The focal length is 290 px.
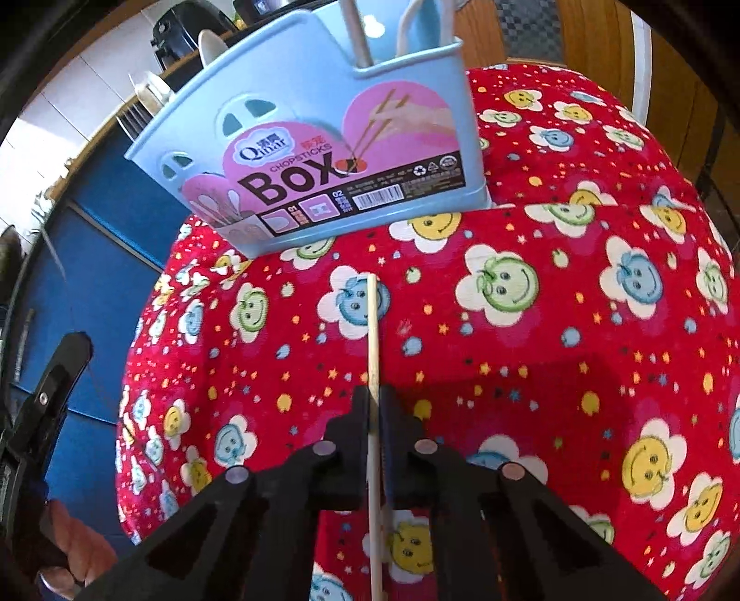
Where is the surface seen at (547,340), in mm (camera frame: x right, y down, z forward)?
(76, 8, 105)

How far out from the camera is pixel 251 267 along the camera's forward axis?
189mm

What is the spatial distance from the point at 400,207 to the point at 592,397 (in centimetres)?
13.6

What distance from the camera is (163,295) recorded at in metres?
0.268

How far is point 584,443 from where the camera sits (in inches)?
3.25

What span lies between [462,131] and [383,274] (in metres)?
0.085

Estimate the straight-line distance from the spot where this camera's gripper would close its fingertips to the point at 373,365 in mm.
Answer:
16

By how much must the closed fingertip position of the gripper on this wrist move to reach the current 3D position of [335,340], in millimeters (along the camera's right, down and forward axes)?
(-19, -26, 17)

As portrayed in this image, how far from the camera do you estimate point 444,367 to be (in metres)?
0.122

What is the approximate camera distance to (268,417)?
0.479ft

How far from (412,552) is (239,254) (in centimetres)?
25.8

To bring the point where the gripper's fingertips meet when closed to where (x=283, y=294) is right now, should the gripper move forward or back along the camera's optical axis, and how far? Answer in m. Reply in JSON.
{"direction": "forward", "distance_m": 0.036}

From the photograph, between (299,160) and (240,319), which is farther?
(240,319)

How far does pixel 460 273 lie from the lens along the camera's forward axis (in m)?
0.131

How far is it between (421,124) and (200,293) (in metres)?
0.222

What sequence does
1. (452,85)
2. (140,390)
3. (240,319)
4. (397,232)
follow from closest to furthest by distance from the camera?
(452,85) → (397,232) → (240,319) → (140,390)

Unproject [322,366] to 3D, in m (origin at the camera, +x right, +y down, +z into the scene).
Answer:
(-0.025, 0.024, 0.144)

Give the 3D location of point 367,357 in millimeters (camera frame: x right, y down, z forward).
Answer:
(-2, 18, 138)

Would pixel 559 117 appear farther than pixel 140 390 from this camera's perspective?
No

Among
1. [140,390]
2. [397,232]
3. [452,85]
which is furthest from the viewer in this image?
[140,390]

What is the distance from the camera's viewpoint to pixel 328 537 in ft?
0.349

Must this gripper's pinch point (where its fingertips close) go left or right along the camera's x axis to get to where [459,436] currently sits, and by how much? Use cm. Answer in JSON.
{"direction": "right", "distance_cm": 3.6}

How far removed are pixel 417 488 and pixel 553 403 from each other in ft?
0.225

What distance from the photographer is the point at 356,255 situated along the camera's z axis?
0.156m

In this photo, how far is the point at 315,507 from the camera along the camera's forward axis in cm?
6.2

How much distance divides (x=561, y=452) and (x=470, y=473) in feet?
0.168

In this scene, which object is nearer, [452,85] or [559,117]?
[452,85]
